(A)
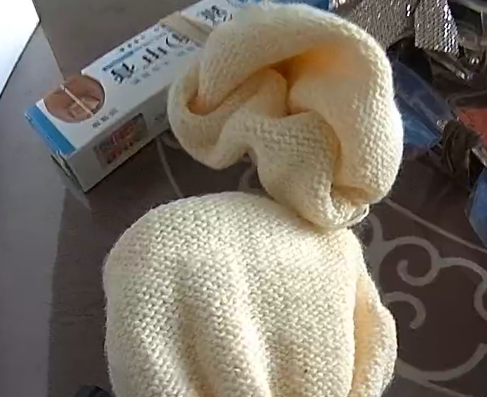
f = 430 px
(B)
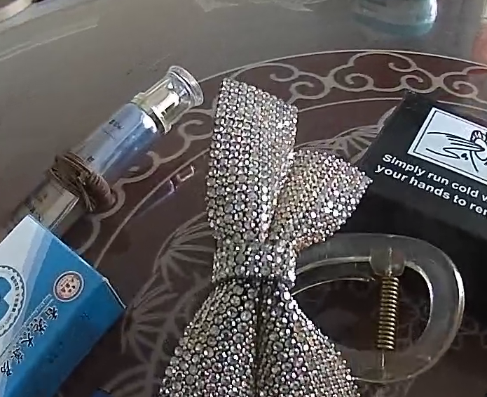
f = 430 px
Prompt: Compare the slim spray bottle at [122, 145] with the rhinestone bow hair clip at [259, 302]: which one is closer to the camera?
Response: the rhinestone bow hair clip

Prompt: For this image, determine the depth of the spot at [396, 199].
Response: roughly 110 mm

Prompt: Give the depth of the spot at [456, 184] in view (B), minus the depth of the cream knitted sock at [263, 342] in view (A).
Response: 43 mm

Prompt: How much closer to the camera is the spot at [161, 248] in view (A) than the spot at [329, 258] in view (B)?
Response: 28 mm

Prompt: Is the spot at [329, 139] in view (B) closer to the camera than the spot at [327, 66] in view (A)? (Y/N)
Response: N

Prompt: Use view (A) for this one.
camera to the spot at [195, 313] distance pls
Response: roughly 71 mm

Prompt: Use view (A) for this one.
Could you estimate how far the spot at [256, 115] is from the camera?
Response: roughly 91 mm

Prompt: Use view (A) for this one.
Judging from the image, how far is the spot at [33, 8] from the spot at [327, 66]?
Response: roughly 237 mm

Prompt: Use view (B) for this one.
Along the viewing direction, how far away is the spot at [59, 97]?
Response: roughly 235 mm

